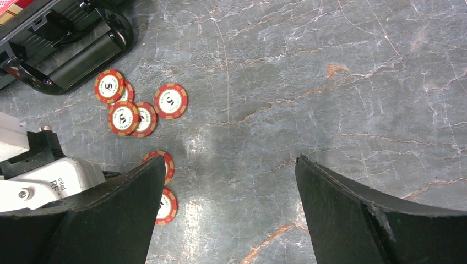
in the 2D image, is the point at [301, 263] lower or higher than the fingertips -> lower
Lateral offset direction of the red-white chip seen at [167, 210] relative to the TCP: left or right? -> left
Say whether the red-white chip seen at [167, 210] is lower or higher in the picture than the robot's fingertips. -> lower
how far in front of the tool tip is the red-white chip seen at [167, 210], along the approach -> roughly 1.4 cm
